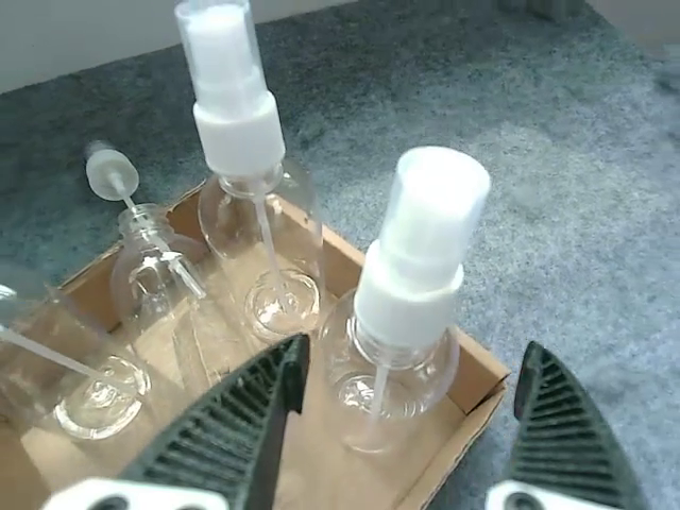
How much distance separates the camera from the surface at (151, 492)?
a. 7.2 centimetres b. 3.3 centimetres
a
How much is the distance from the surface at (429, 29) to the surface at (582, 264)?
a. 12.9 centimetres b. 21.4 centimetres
b
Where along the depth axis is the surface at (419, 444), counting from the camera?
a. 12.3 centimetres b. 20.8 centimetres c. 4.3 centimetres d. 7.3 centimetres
b
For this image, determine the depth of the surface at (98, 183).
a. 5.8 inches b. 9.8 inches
b
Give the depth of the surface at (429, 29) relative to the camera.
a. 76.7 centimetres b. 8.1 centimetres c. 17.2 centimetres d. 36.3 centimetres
d
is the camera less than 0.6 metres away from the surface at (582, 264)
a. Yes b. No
a
